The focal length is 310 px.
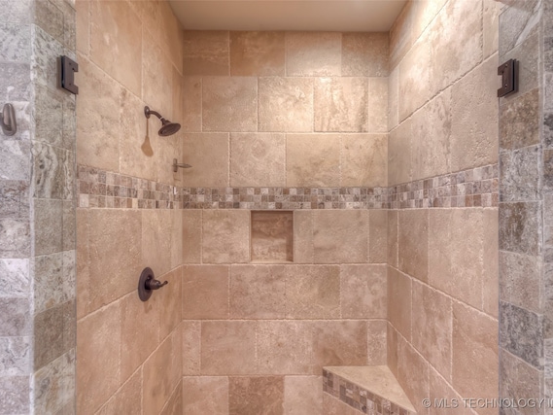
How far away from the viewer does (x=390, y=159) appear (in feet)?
6.67

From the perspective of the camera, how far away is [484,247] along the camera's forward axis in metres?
1.02

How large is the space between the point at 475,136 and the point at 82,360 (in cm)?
155

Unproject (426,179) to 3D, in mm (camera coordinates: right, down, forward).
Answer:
(733, -138, 1490)

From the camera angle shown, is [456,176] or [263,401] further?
[263,401]

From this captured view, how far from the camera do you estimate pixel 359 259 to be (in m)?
2.08

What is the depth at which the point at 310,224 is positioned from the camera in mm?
2094

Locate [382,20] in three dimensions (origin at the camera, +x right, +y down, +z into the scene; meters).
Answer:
(0.68, -1.19, 1.96)

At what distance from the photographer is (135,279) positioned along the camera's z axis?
1455 mm

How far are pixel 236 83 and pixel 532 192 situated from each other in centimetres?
181

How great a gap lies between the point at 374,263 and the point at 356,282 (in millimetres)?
177

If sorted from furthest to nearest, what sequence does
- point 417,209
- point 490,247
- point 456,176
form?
point 417,209, point 456,176, point 490,247

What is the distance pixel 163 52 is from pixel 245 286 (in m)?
1.50

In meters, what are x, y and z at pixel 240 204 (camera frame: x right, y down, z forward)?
(-0.24, -0.02, 2.12)

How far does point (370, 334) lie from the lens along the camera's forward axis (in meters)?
2.07

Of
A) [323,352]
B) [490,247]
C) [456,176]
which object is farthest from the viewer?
[323,352]

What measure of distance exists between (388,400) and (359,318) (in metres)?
0.50

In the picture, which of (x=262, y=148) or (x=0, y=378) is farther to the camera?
(x=262, y=148)

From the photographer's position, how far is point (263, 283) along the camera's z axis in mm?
2099

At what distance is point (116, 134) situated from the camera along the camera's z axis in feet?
4.20

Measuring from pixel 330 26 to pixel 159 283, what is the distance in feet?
6.16

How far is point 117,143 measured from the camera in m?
1.29

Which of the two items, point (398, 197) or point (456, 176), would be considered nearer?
point (456, 176)
